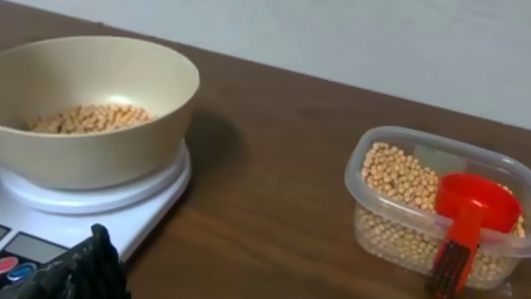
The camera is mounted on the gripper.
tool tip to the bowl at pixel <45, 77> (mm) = 380
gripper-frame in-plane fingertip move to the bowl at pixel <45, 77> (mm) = left 246 / down 65
